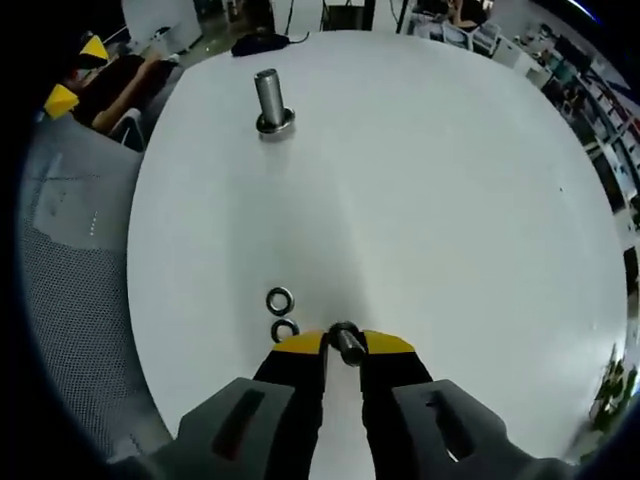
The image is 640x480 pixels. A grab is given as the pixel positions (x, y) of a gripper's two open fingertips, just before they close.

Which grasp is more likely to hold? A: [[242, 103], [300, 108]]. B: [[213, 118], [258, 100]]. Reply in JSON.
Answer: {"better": "A", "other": "finger_hits_object"}

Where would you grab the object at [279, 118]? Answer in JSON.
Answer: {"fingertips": [[247, 107], [298, 99]]}

